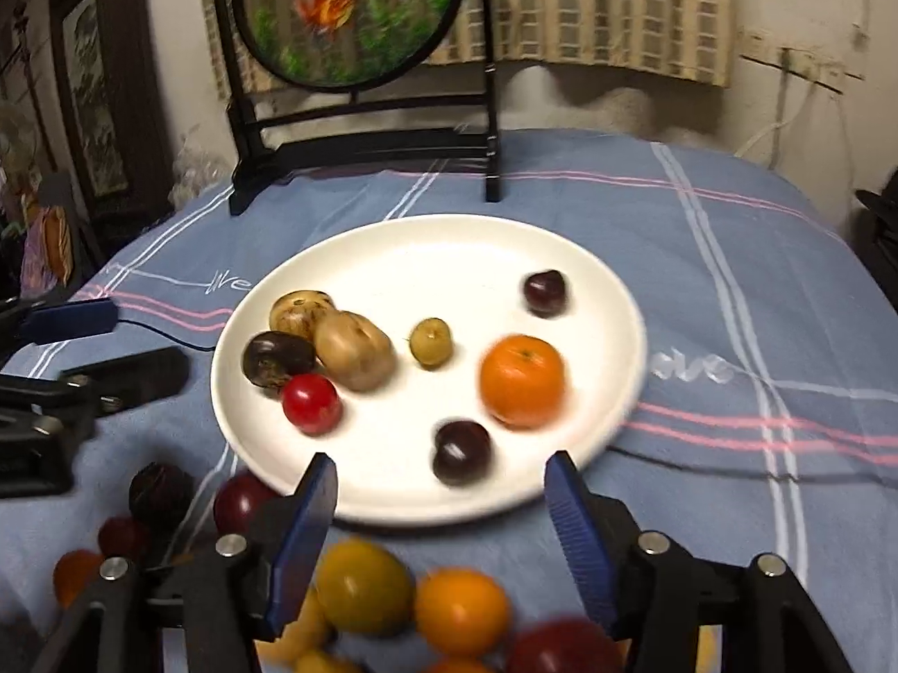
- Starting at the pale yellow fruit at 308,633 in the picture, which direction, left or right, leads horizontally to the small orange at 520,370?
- right
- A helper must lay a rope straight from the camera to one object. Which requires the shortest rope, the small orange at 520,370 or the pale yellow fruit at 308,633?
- the pale yellow fruit
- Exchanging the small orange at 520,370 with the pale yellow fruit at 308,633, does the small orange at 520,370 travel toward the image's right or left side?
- left
